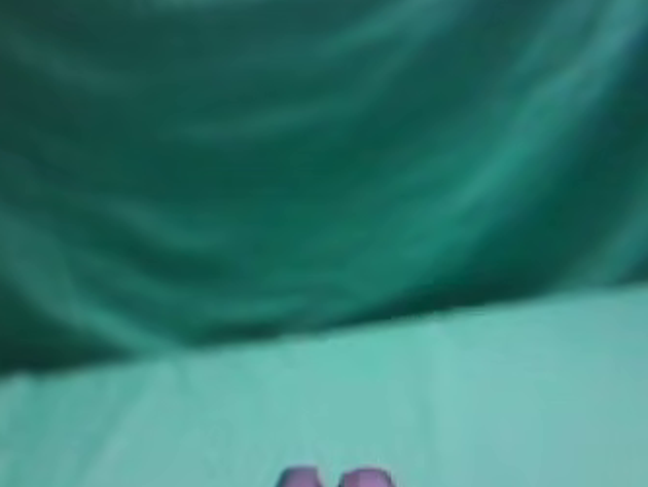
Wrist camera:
camera depth of the surface at 283,217: 785 millimeters
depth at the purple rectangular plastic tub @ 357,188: not in this picture
estimated depth of the draped green backdrop @ 290,73: 730 millimeters
